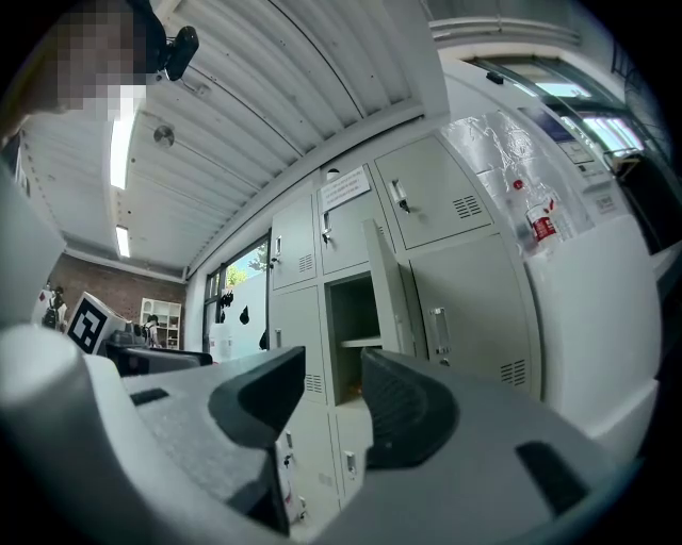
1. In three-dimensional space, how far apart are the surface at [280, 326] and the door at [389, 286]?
55.8 centimeters.
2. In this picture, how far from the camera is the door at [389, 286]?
20.9 centimeters.
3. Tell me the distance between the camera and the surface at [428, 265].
39.0 centimeters.
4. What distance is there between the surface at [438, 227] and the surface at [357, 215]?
27.2 centimeters.
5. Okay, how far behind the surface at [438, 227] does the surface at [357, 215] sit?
15.6 centimeters.
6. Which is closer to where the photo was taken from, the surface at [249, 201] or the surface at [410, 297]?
The surface at [410, 297].
